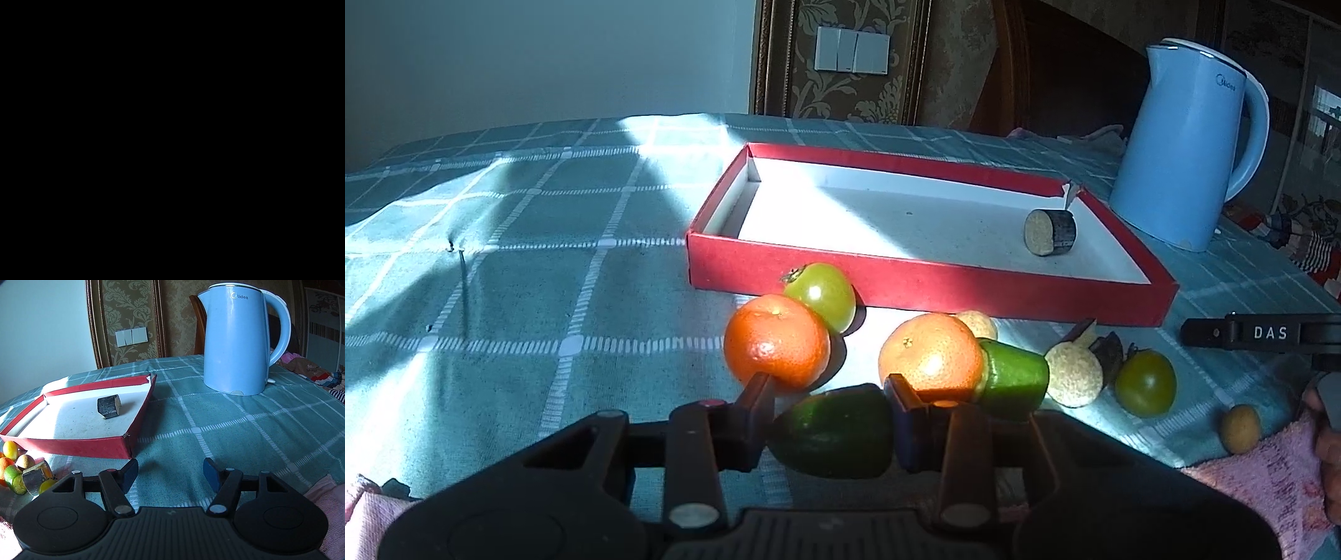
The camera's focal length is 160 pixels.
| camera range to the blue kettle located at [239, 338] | 25 centimetres |
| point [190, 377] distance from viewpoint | 40 centimetres |
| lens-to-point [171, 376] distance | 42 centimetres |
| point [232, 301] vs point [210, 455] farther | Point [232, 301] |
